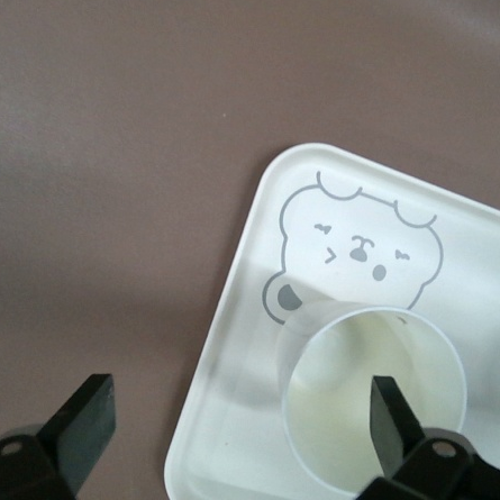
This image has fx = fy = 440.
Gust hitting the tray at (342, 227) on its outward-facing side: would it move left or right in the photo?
Left
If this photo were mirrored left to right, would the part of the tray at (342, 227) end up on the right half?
No
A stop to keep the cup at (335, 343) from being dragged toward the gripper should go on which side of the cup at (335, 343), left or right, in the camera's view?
Left
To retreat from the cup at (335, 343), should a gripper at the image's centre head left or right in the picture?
Left
